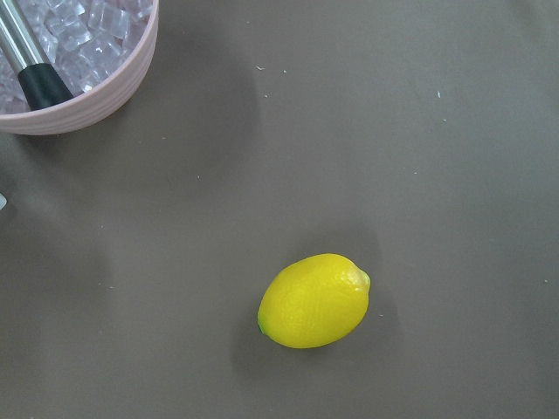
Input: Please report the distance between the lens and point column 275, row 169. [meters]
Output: 0.37 meters
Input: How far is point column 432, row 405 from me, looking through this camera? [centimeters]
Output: 34 centimeters
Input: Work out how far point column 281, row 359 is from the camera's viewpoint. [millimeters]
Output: 335 millimeters
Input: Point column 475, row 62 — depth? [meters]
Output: 0.42 meters
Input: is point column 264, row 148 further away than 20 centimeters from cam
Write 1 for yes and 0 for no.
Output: 1
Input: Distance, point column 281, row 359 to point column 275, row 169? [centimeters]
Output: 17 centimeters
